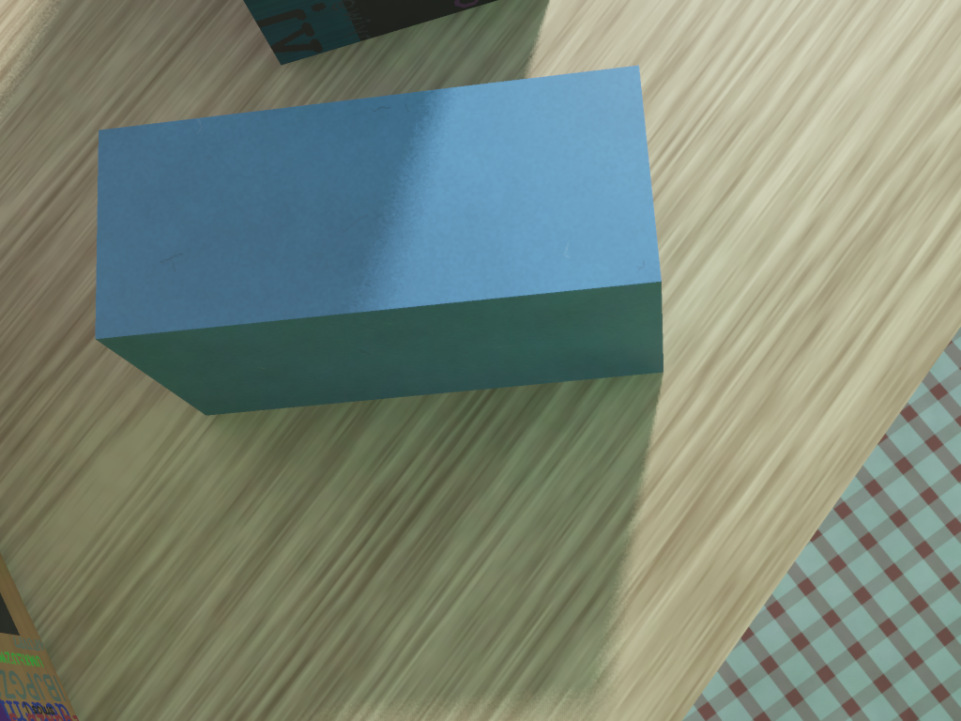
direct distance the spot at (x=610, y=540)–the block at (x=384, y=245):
7.7 cm.
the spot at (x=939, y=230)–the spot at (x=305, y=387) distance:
12.7 cm.
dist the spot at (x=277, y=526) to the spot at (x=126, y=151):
8.0 cm.
